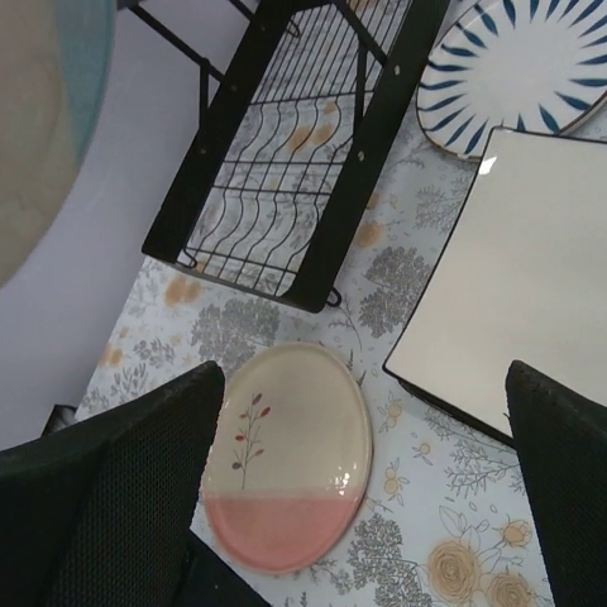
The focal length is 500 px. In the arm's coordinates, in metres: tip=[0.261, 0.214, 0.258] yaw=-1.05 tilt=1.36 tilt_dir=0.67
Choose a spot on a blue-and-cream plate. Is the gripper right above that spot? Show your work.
Blue-and-cream plate: at (534, 66)
Going straight down, the gripper lands at: (573, 464)
Error right in the image ≈ 0.029 m (as if seen from straight overhead; perspective puts the point's pixel left of the landing spot)
Error up in the image ≈ 0.340 m
Image right, in the arm's axes = (cos(yaw), sin(yaw)) = (cos(-1.05), sin(-1.05)) = (0.498, -0.867)
Image up, in the arm's axes = (-sin(yaw), cos(yaw)) = (0.867, 0.498)
Move = error right × image right + error up × image up = 0.029 × (0.498, -0.867) + 0.340 × (0.867, 0.498) = (0.309, 0.144) m
New position = tip + move = (0.261, 0.214) + (0.309, 0.144) = (0.570, 0.358) m
Distance to move = √(0.309² + 0.144²) = 0.341 m
Lined up (within 0.02 m)? 0.341 ≥ 0.02, so no
